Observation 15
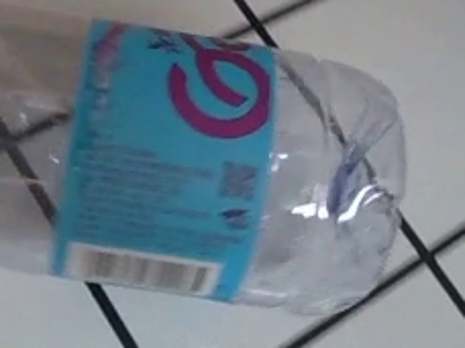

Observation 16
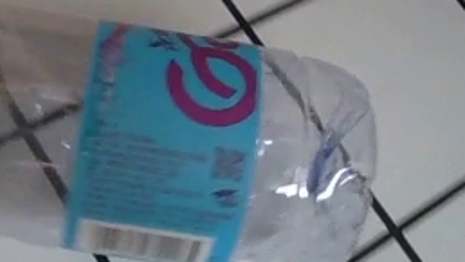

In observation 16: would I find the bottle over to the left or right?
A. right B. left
B.
